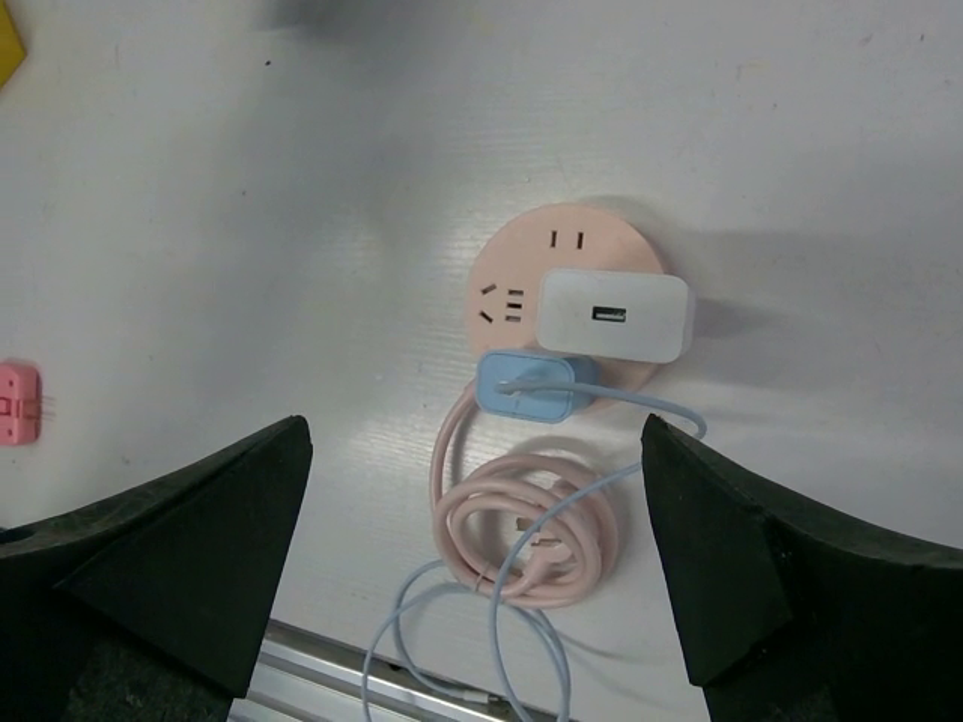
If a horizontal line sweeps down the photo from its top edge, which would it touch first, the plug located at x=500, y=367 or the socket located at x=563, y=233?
the socket
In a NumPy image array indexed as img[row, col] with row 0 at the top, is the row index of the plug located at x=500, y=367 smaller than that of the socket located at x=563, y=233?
no
